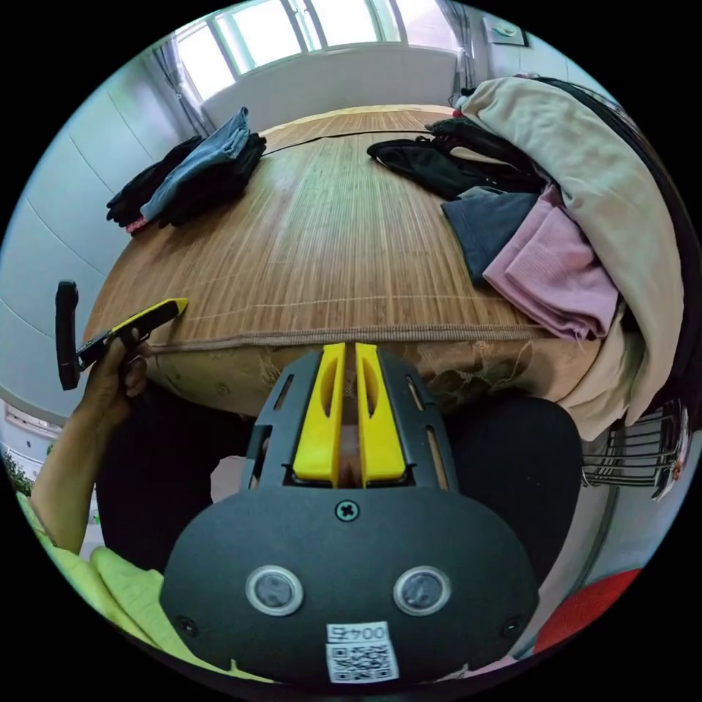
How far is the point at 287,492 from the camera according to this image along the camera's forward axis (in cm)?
4.9

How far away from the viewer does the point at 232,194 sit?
24.6 cm

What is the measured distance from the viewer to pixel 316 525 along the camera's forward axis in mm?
42

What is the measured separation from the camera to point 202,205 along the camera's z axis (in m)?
0.241

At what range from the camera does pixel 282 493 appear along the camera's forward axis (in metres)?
0.049

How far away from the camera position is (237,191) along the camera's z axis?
0.247 metres
